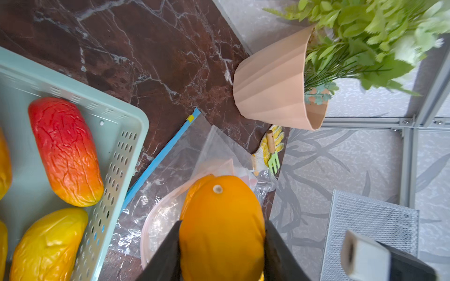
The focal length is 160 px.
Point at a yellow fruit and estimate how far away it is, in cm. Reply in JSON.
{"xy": [222, 229], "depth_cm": 7.3}
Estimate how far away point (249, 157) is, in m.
0.461
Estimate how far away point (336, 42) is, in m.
0.244
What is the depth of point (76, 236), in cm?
17.8
